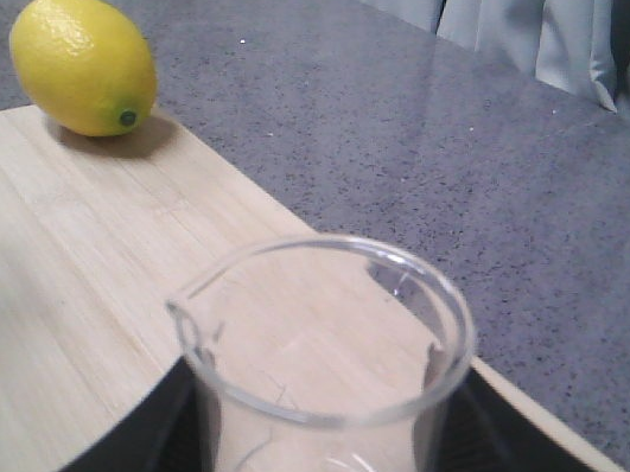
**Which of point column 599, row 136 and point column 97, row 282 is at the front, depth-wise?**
point column 97, row 282

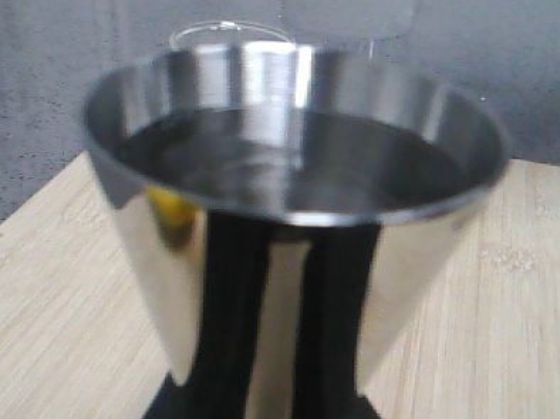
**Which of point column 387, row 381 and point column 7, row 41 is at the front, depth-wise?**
point column 387, row 381

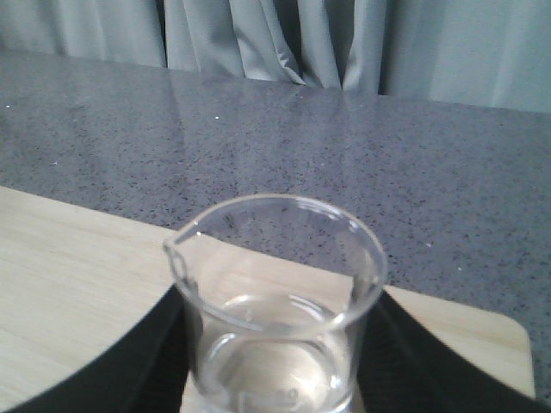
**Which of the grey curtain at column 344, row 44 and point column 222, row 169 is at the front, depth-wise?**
point column 222, row 169

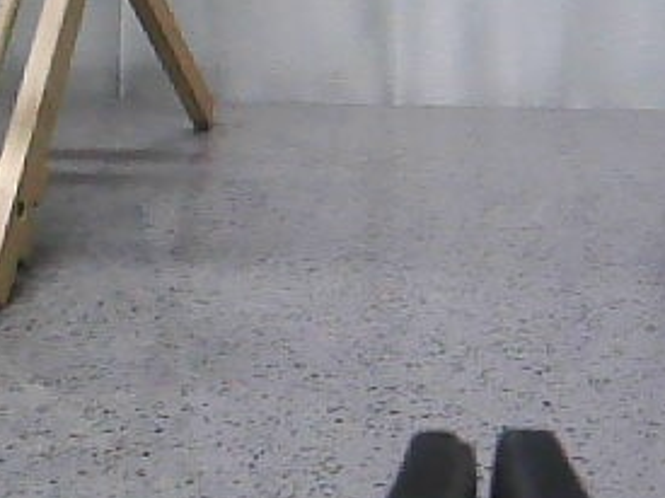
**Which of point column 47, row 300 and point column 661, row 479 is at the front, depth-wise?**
point column 661, row 479

